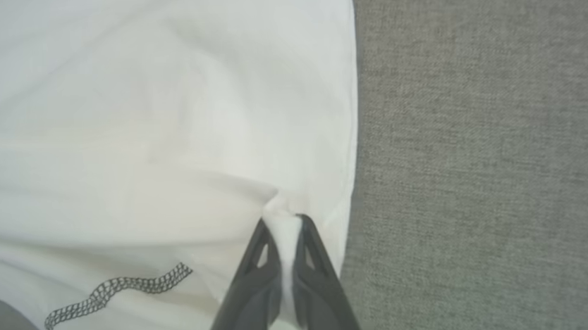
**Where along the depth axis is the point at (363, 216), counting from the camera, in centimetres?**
13.2 centimetres or so.

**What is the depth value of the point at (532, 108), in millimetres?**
Estimated at 124 millimetres.

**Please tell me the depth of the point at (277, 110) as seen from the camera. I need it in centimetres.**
Approximately 13.7 centimetres.

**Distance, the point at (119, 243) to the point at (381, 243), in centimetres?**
Around 10.4 centimetres.

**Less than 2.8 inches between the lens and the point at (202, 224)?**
Nope.

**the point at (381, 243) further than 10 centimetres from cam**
Yep.

